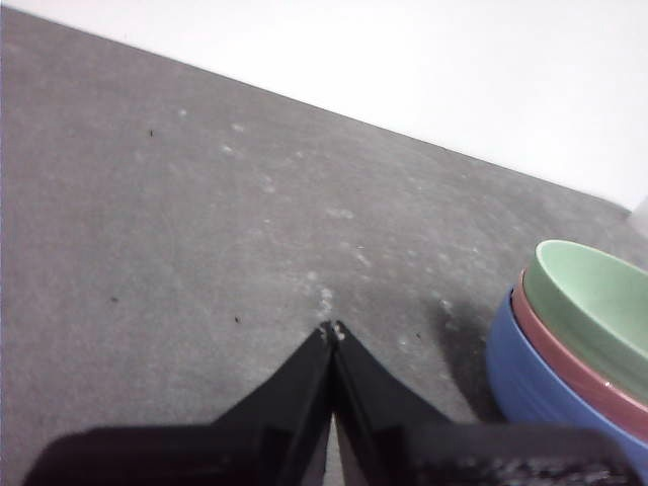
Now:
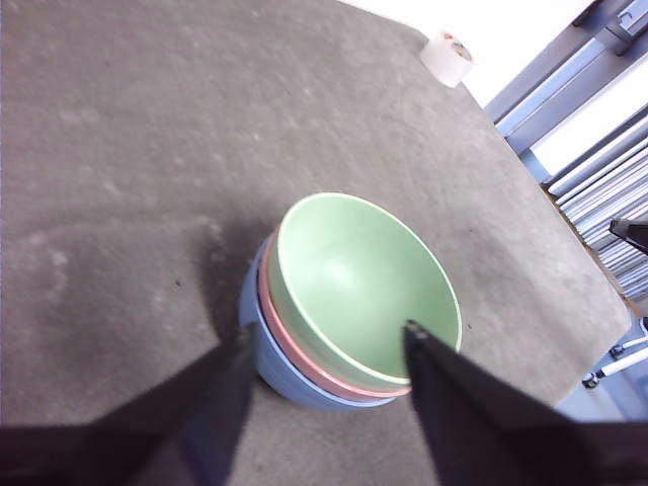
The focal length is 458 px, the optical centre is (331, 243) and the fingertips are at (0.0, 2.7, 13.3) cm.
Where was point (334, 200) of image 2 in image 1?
[592, 254]
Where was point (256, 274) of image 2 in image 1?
[510, 303]
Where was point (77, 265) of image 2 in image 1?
[338, 301]
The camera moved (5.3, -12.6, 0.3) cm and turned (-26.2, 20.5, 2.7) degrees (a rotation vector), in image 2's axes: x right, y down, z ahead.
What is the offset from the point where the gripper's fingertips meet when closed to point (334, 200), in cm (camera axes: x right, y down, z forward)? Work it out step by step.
Same point in image 1: (592, 254)
Lens distortion: small
With the camera's turn undone = (592, 254) rotated by (26.2, -20.5, -2.7) degrees = (413, 33)
Parallax in y = 33 - 200 = -167 px
Pixels from centre = 33 - 243 = -210 px
Depth = (focal length * move down - pixels from centre * move ahead) / parallax = (458 * (-12.6) - (-210) * 0.3) / (-167) = (-5770.8 - (-63)) / (-167) = -5707.8 / (-167) = 34.2 cm
Right of the camera = (x - centre x) * depth / focal length = (334 - 331) * 34.2 / 458 = 0.2 cm
Down from the camera = (y - centre y) * depth / focal length = (200 - 243) * 34.2 / 458 = -3.2 cm
From the fingertips = (right, down, depth) - fingertips = (0.2, -3.2, 34.2) - (0.0, 2.7, 13.3) = (0.2, -5.9, 20.9) cm
If I closed now, would that point be between the fingertips? no
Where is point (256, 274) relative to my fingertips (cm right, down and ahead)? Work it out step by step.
Same point in image 1: (510, 303)
Lens distortion: small
With the camera's turn undone = (510, 303) rotated by (26.2, -20.5, -2.7) degrees = (337, 84)
Parallax in y = 84 - 274 = -190 px
Pixels from centre = 84 - 243 = -159 px
Depth = (focal length * move down - pixels from centre * move ahead) / parallax = (458 * (-12.6) - (-159) * 0.3) / (-190) = (-5770.8 - (-47.7)) / (-190) = -5723.1 / (-190) = 30.1 cm
Right of the camera = (x - centre x) * depth / focal length = (256 - 331) * 30.1 / 458 = -4.9 cm
Down from the camera = (y - centre y) * depth / focal length = (274 - 243) * 30.1 / 458 = 2.0 cm
From the fingertips = (right, down, depth) - fingertips = (-4.9, 2.0, 30.1) - (0.0, 2.7, 13.3) = (-4.9, -0.7, 16.8) cm
If I closed now, would that point be between the fingertips? no
